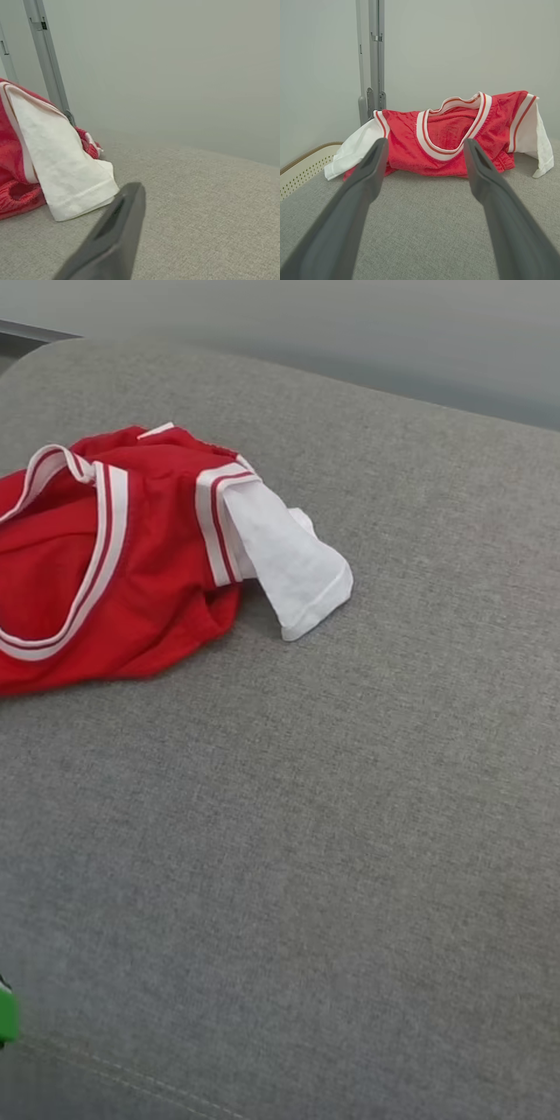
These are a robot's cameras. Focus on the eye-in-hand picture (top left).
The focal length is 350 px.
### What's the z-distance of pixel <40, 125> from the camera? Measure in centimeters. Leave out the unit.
34.4

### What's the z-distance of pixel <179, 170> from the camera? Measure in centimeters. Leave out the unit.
40.5

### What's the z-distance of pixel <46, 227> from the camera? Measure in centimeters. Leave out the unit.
33.9

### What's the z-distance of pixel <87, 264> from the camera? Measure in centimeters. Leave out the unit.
8.1

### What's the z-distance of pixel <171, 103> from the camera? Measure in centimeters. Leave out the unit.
76.8

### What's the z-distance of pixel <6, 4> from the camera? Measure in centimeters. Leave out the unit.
91.0

